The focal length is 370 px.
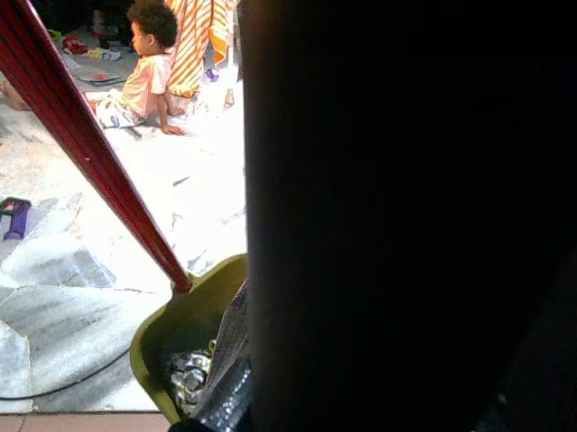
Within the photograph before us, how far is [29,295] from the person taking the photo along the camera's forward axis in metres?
0.912

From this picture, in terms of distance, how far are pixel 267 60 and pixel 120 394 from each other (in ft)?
2.942

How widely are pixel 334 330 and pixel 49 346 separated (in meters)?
0.983

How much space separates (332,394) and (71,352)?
94.6 centimetres

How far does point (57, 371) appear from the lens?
2.588 ft

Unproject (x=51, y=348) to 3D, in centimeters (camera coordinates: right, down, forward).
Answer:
(-53.4, 30.9, 82.2)

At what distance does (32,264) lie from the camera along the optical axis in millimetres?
980

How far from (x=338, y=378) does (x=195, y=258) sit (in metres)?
1.061

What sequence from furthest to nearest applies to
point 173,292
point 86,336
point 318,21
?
point 86,336 > point 173,292 > point 318,21

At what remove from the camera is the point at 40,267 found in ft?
3.206

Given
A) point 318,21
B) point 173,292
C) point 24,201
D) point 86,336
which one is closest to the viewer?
point 318,21

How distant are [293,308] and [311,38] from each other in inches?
1.69

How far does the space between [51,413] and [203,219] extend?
64.8 centimetres

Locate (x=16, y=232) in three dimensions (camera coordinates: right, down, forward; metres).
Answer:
(-0.782, 0.061, 1.049)

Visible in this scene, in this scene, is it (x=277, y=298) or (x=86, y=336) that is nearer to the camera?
(x=277, y=298)

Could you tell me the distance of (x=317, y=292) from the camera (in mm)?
61

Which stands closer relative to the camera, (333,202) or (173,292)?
(333,202)

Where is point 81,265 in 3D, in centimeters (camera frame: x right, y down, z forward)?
(-57.0, 15.0, 100.3)

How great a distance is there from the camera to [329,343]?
0.212 ft

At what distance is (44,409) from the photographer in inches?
28.85

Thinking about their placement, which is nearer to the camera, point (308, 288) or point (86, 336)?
point (308, 288)

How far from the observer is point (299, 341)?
0.067m

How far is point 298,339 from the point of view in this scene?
6.6 centimetres
